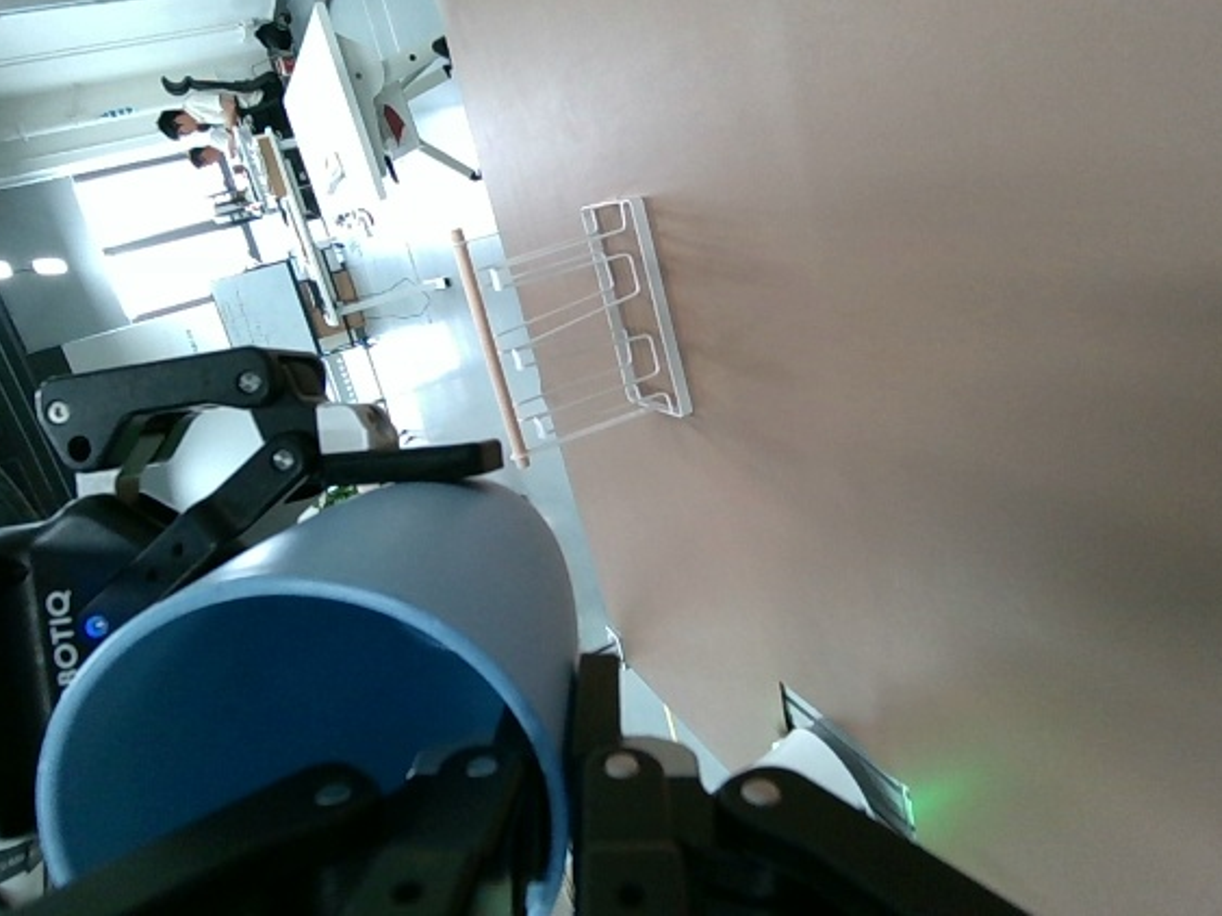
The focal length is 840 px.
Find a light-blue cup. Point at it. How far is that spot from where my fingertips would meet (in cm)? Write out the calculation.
Where the fingertips would meet: pixel (575, 704), depth: about 16.4 cm
Light-blue cup: pixel (372, 639), depth: about 19.1 cm
Forward = object depth - fingertip depth = 19.1 - 16.4 = 2.7 cm
Right of the fingertips: about -4.8 cm
Down from the fingertips: about -0.5 cm
Total distance = sqrt(forward^2 + right^2 + down^2) = sqrt(2.7^2 + (-4.8)^2 + (-0.5)^2) = 5.5 cm
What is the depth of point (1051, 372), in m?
0.448
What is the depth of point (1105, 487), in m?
0.441
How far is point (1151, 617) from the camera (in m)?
0.442
